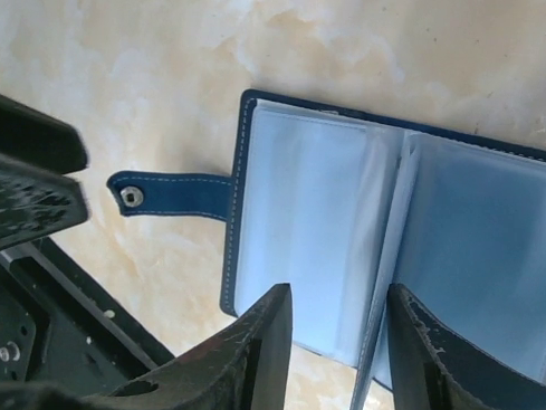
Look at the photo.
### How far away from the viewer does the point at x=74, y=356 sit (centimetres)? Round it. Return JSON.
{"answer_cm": 32}

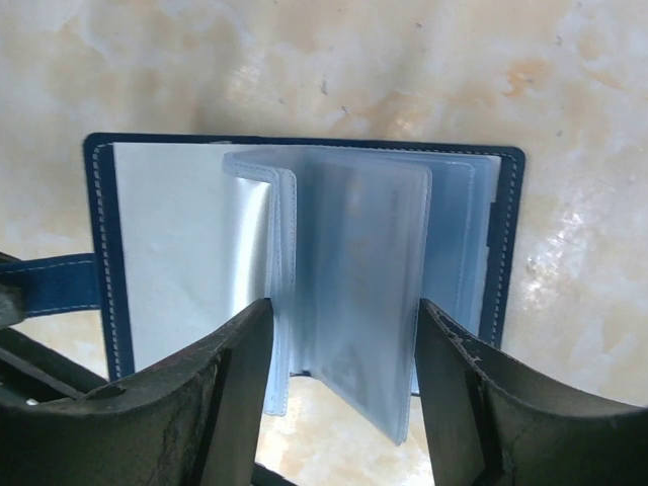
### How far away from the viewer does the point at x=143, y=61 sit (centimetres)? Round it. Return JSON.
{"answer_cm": 19}

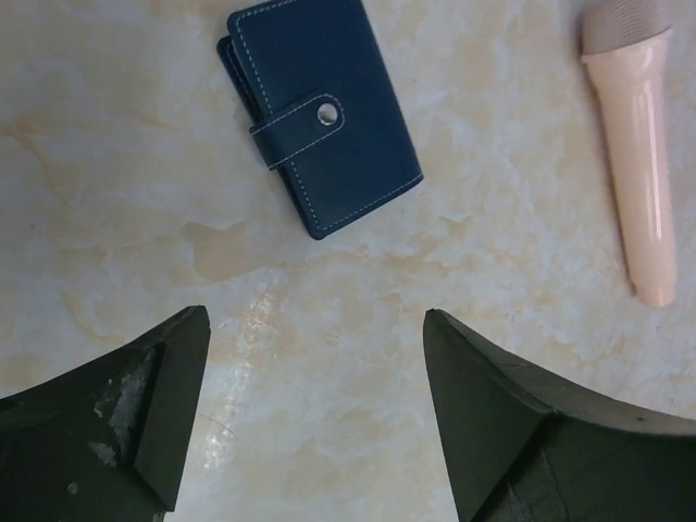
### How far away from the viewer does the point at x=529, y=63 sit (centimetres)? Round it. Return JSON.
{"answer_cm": 31}

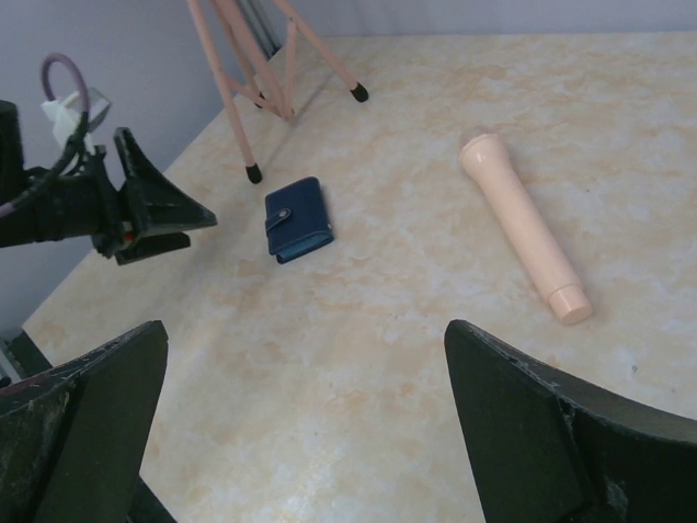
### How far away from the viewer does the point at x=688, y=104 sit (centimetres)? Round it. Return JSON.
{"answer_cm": 48}

